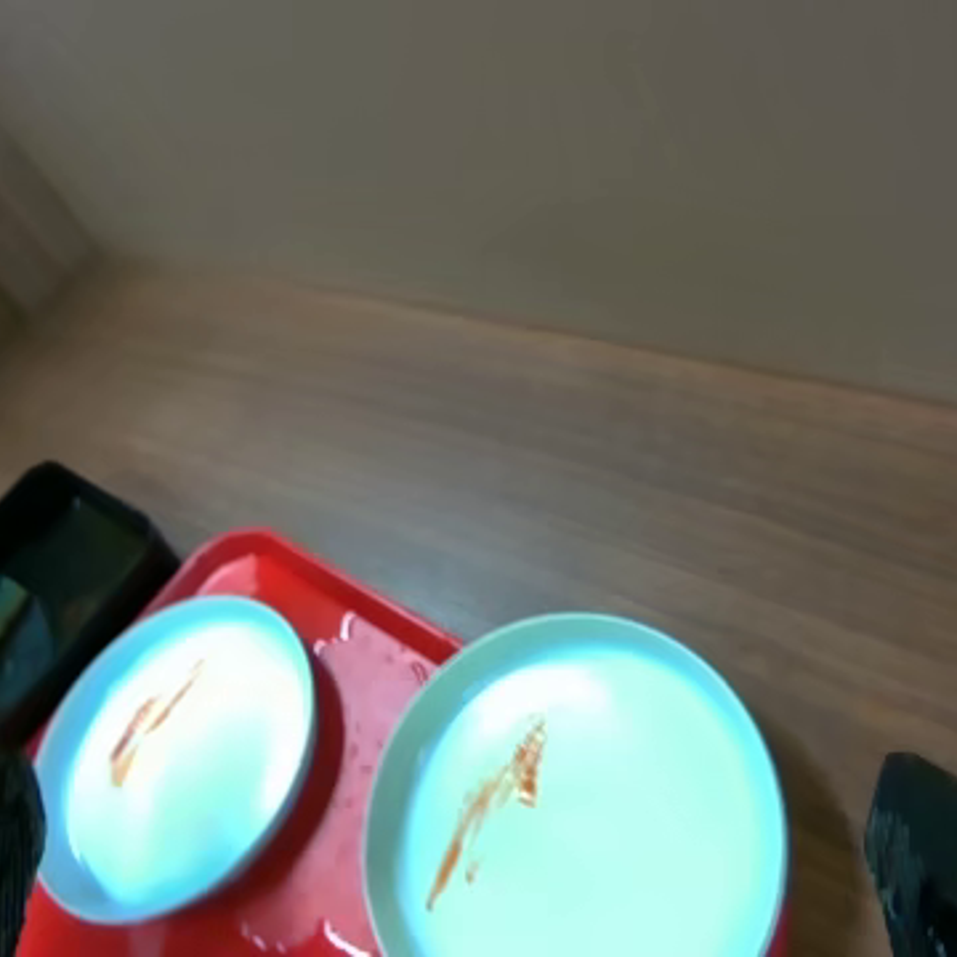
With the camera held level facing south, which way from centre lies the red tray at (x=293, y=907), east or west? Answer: east
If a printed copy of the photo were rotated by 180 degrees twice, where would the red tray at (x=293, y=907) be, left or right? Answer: left
